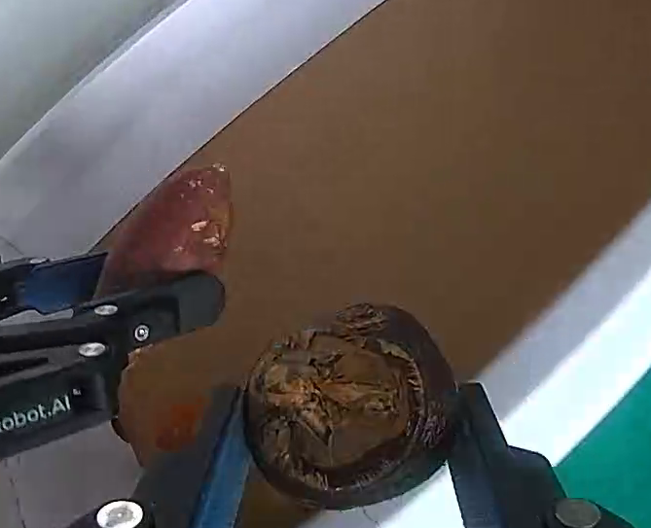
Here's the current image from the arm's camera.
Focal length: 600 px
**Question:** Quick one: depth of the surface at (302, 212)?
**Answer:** Somewhere near 333 millimeters.

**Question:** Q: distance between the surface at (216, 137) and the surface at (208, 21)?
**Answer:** 85 millimeters

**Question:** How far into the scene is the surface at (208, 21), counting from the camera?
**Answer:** Somewhere near 395 millimeters.

